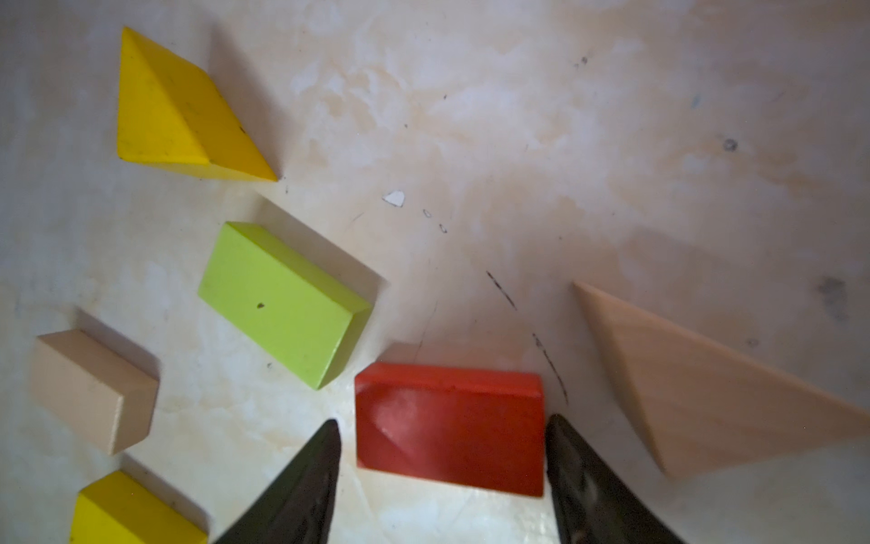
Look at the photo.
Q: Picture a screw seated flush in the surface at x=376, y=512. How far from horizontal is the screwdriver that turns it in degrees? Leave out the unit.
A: 90
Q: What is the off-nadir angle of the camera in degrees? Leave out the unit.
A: 15
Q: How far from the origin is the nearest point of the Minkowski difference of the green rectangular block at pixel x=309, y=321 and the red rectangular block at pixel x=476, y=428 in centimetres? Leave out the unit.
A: 0.9
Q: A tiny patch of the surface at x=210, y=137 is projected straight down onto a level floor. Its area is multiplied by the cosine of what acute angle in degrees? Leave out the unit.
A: 89
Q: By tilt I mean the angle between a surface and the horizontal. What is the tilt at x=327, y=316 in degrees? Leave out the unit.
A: 2
